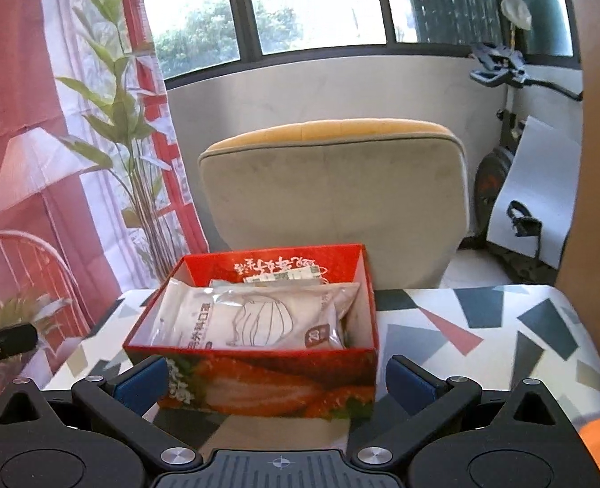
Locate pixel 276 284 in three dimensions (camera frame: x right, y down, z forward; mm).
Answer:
(-40, 68, 559)

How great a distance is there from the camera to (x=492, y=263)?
150.0 cm

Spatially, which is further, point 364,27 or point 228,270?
point 364,27

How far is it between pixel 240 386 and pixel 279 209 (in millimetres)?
275

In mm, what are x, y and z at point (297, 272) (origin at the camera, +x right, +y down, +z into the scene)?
(-4, 46, 546)

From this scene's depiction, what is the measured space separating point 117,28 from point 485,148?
174.8 cm

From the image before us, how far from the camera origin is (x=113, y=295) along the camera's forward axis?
2.285 ft

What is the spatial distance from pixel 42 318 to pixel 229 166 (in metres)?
0.46

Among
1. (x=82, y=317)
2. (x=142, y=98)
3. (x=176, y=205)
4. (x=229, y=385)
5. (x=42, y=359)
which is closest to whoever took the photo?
(x=229, y=385)

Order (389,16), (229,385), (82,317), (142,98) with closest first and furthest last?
(229,385), (82,317), (142,98), (389,16)

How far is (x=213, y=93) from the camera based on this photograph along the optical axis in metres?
1.58

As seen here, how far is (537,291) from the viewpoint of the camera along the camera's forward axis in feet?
1.77

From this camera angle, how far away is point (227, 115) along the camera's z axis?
1628 mm

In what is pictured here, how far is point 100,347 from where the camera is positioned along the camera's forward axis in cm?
55.0

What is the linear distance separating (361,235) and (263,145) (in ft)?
0.70

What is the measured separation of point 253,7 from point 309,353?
5.988 feet

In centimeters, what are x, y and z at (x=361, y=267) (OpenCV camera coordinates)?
(9.0, 3.3, 48.6)

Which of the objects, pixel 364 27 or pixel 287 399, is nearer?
pixel 287 399

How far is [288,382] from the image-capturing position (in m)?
0.35

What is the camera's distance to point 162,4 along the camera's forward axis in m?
1.44

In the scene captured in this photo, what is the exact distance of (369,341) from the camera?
0.34 metres

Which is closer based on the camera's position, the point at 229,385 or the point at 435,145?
the point at 229,385

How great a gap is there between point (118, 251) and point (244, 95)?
116.6 cm
